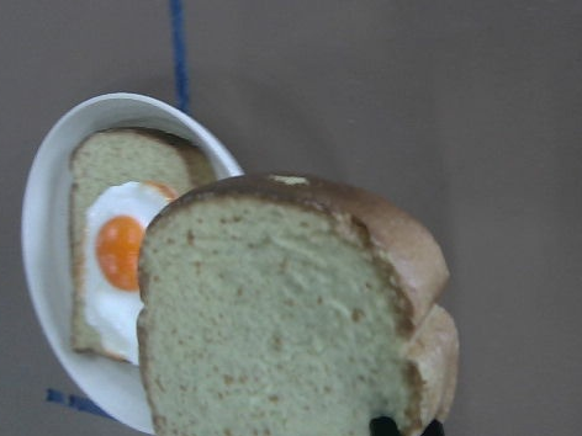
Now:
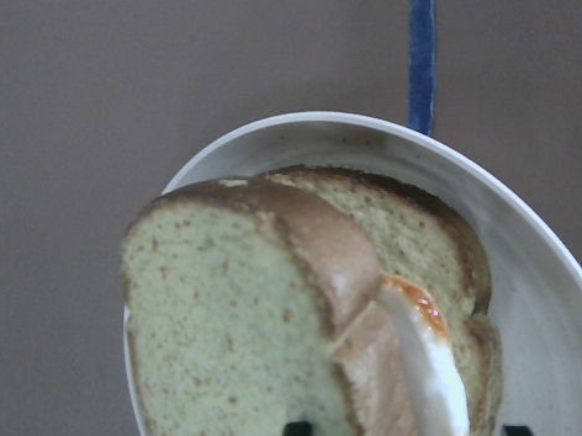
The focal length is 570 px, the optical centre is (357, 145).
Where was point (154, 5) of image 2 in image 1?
[40, 36]
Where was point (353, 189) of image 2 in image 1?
[136, 137]
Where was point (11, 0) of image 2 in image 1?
out of view
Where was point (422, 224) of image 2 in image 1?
[169, 153]
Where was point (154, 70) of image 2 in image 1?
[42, 78]
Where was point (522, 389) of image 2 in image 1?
hidden
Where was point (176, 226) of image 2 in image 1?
moved
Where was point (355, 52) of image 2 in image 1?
[149, 59]
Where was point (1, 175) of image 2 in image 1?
out of view
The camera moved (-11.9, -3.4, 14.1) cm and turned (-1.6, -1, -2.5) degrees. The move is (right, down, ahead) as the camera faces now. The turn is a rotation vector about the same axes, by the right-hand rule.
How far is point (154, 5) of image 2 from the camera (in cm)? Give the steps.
Same point in image 1: (40, 36)
Lens distortion: small
Corrected for the turn = (40, 36) rotated by (1.6, 1, 2.5) degrees = (56, 7)
Disparity in x = 56 - 154 = -98 px
Pixels from centre = 56 - 357 = -301 px
Depth = (focal length * move right - pixels from centre * move ahead) / disparity = (570 * (-11.9) - (-301) * 14.1) / (-98) = (-6783 - (-4244.1)) / (-98) = -2538.9 / (-98) = 25.9 cm
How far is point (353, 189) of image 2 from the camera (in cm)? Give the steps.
Same point in image 1: (136, 137)
Lens distortion: small
Corrected for the turn = (136, 137) rotated by (1.6, 1, 2.5) degrees = (148, 112)
Disparity in x = 148 - 353 = -205 px
Pixels from centre = 148 - 357 = -209 px
Depth = (focal length * move right - pixels from centre * move ahead) / disparity = (570 * (-11.9) - (-209) * 14.1) / (-205) = (-6783 - (-2946.9)) / (-205) = -3836.1 / (-205) = 18.7 cm
